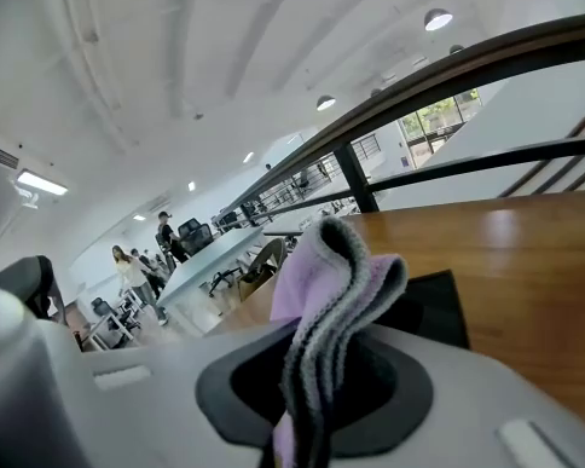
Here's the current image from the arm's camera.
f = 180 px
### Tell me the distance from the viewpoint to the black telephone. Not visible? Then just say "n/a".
n/a

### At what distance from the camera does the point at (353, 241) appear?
Depth: 0.083 m.

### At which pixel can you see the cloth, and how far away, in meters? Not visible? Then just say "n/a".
(323, 299), 0.079 m

